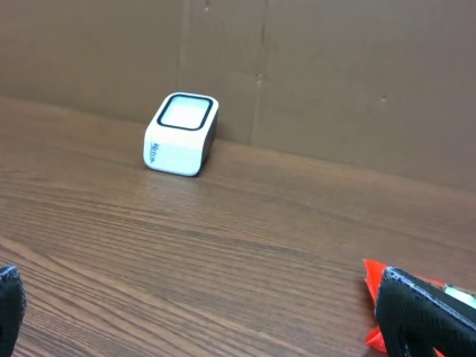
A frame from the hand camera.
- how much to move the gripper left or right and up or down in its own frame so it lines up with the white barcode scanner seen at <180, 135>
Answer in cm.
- Left 2.8 cm, down 12.4 cm
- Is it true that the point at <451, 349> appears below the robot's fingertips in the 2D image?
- Yes
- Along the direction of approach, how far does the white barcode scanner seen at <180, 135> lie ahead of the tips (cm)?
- 41.6 cm
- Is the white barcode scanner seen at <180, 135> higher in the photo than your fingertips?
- Yes
